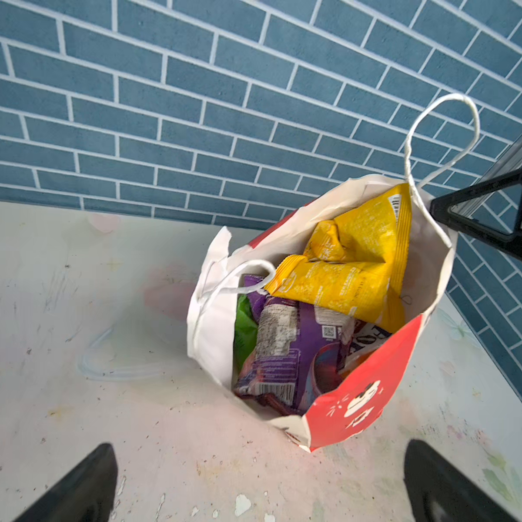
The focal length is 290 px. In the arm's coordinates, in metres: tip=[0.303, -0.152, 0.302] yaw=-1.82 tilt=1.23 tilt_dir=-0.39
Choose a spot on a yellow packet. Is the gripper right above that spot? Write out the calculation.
Yellow packet: at (346, 274)
Where the gripper would land: below the image
Error right in the image ≈ 0.102 m
Error up in the image ≈ 0.151 m
Image right, in the arm's axes = (cos(yaw), sin(yaw)) = (cos(-1.82), sin(-1.82)) = (-0.247, -0.969)
Image up, in the arm's axes = (-sin(yaw), cos(yaw)) = (0.969, -0.247)
Move = error right * image right + error up * image up = 0.102 * (-0.247, -0.969) + 0.151 * (0.969, -0.247) = (0.121, -0.136) m
New position = tip + move = (0.303, -0.152) + (0.121, -0.136) = (0.424, -0.288) m
Length of the move = sqrt(0.121^2 + (-0.136)^2) = 0.182 m
Lined up (within 0.02 m)? 0.182 >= 0.02, so no
